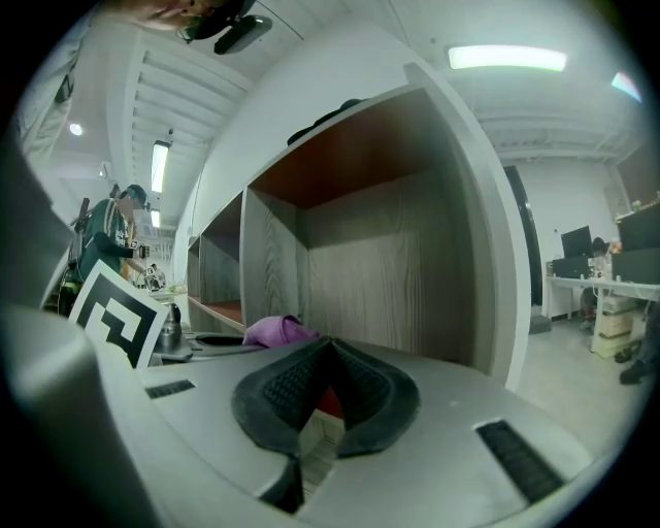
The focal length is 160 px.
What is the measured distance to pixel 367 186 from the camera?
9.25 inches

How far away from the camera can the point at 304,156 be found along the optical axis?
0.161 meters

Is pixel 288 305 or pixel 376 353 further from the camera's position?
pixel 288 305

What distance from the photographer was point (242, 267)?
0.194 m

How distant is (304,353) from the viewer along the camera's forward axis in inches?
3.23

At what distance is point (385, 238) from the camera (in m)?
0.222

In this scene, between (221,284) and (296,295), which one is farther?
(221,284)

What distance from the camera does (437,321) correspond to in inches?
6.84

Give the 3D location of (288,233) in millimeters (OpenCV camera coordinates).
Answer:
(-75, -47, 271)

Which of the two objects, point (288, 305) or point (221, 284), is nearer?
point (288, 305)

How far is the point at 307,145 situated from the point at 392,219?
0.151 meters

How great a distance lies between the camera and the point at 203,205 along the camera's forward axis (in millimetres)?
975

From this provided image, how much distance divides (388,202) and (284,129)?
451mm

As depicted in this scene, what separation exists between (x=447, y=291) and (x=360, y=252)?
0.449 ft

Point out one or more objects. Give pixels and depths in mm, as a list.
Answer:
- divider (256, 262): 213 mm
- cloth (275, 331): 144 mm

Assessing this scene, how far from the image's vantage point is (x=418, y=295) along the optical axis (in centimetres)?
19.2

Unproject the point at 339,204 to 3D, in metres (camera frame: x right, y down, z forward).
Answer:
(0.017, -0.099, 0.270)

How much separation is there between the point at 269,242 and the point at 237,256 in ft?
1.039
